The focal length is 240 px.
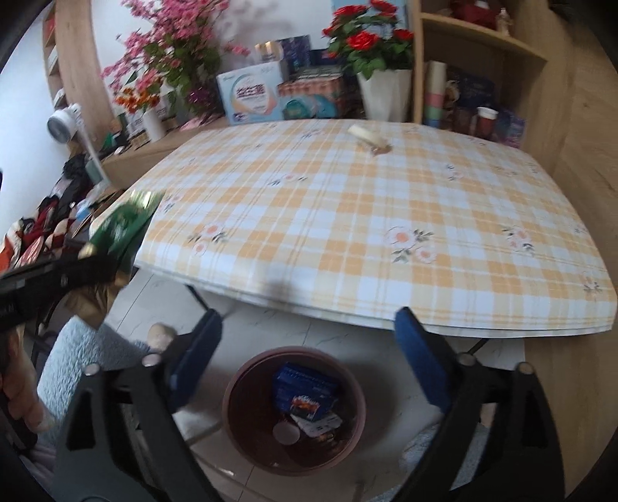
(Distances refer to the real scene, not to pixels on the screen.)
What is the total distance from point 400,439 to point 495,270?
53.8 cm

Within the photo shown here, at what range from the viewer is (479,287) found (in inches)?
8.57

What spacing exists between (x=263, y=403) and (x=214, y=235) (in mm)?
409

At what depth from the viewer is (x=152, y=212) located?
13.3 centimetres

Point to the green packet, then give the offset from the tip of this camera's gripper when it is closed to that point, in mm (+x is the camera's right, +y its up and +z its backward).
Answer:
[123,224], offset (-129, 53, 2)

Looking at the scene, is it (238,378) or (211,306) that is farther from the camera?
(211,306)

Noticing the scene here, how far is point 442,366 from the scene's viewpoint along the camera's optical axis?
0.220 ft

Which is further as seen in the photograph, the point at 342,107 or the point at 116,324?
the point at 116,324

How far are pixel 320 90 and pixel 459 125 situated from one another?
0.456m

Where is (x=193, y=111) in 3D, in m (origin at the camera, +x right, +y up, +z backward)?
(-0.597, 0.704, -0.978)

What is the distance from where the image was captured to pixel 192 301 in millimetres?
842

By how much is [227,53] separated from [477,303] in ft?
4.403

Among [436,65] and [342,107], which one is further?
[342,107]

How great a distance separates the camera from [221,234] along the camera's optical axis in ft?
1.075

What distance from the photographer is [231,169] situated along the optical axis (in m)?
0.474

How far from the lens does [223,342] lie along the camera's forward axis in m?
0.720

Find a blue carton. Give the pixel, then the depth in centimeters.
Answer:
(304,390), 44.8 centimeters

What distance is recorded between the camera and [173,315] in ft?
2.642

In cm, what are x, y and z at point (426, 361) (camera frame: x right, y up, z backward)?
(4.6, -4.4, -7.7)
